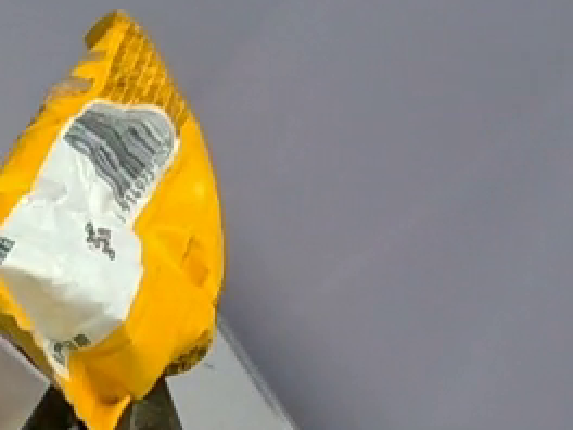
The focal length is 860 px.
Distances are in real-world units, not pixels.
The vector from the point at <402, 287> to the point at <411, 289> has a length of 0.008 m.
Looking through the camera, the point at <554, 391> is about 0.741 m away.
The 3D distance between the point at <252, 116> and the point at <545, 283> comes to 0.316 m.
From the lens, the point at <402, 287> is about 0.801 m away.
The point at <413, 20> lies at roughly 0.765 m from the camera.
